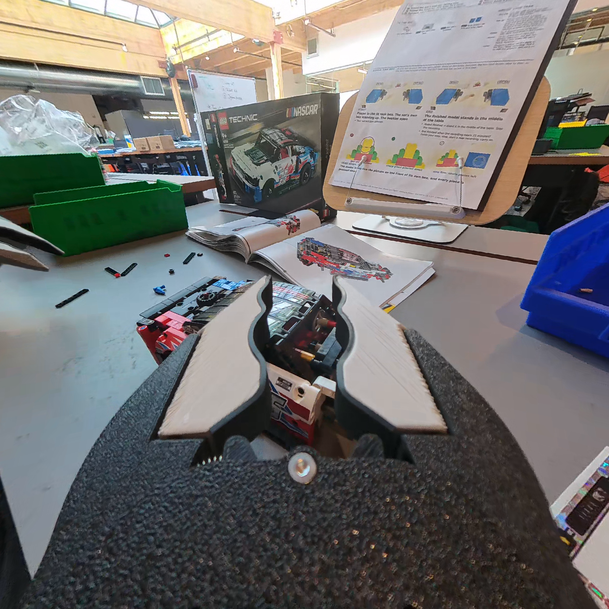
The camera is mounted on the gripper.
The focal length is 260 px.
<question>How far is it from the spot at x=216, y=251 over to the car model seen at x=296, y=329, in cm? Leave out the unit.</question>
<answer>38.8</answer>
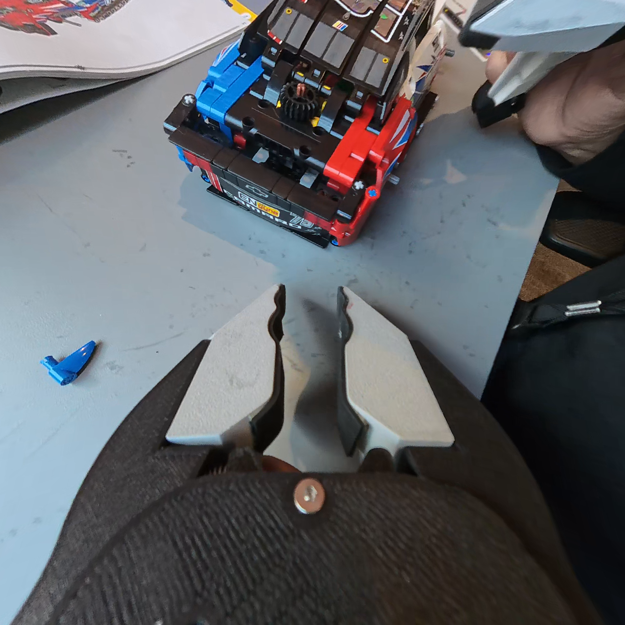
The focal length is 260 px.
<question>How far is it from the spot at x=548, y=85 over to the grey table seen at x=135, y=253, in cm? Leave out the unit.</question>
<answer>29.8</answer>
